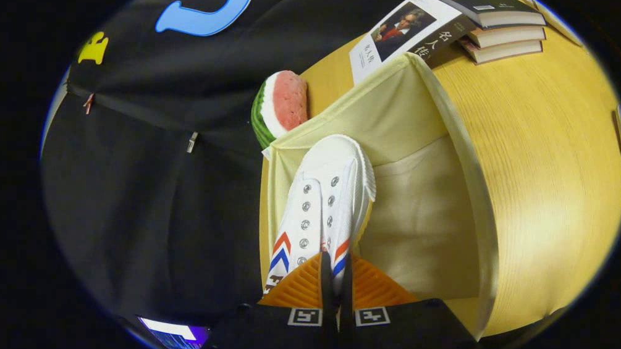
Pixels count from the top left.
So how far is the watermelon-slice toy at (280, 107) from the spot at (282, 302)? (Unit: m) 0.432 meters
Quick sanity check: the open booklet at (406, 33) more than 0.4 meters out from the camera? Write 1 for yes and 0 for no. 0
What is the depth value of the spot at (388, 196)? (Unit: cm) 30.3 centimeters
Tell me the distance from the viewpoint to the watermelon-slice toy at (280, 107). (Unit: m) 0.432 meters
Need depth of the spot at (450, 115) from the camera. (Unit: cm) 9.5 centimeters
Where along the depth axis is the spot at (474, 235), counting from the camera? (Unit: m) 0.187 meters
